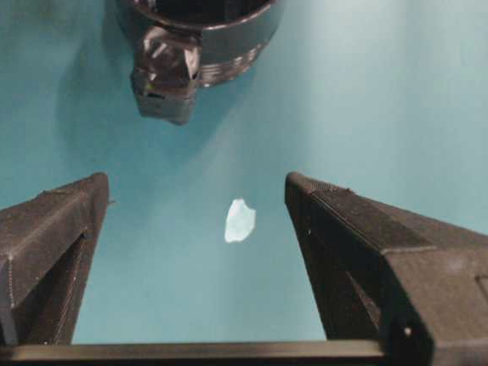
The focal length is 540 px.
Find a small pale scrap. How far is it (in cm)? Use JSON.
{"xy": [239, 220], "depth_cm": 23.4}
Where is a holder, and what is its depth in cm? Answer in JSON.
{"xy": [199, 8], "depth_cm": 24.9}
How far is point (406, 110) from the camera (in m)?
0.247
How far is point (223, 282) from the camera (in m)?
0.228
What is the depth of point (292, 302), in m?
0.227
